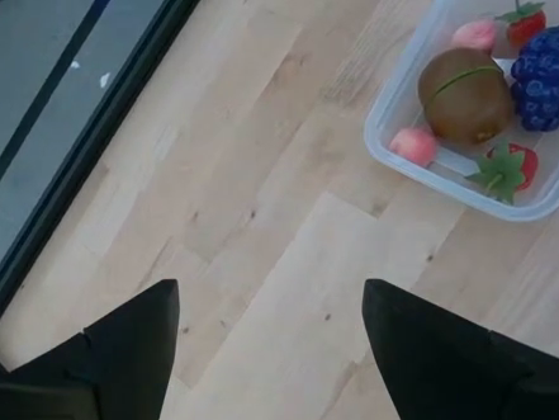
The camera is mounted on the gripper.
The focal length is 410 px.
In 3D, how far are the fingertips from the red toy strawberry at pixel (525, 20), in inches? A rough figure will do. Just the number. 12
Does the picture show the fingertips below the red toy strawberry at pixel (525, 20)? yes
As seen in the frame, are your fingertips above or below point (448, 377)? above
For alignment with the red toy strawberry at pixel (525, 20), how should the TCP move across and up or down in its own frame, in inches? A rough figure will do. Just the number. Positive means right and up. 7, 4
